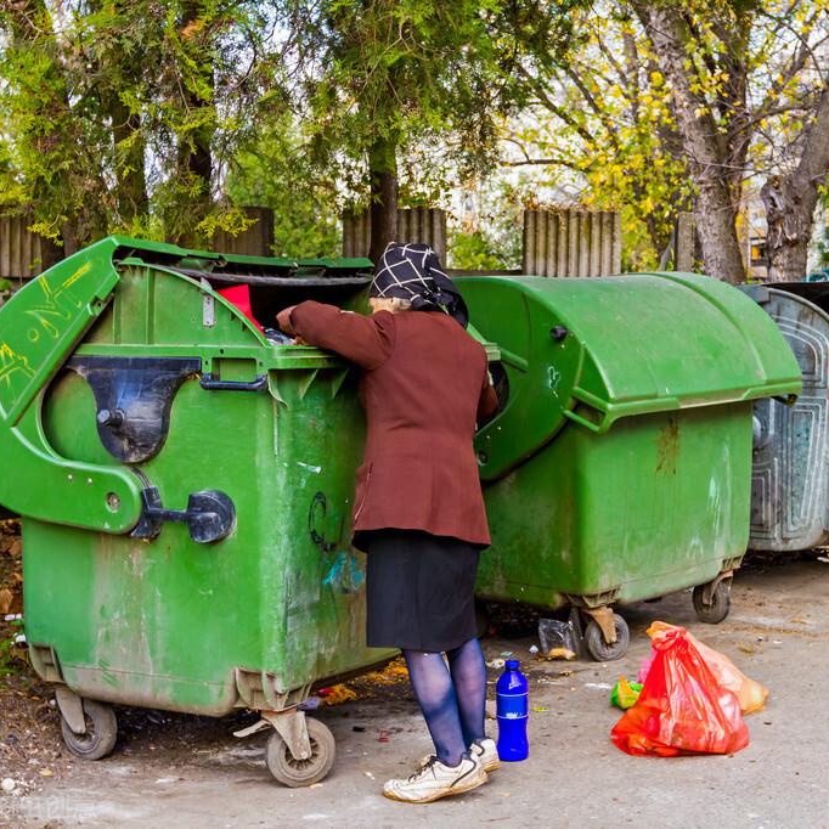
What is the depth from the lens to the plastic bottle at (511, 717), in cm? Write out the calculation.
Edges: (512, 658), (511, 762)
Actual size across the view ≈ 32.7 cm
Size in the image = √((512 − 511)² + (762 − 658)²) = 104 px
Focal length ≈ 1520 px
Distance = focal length × actual size / size in the image = 1520 × 32.7 / 104 = 477.9 cm
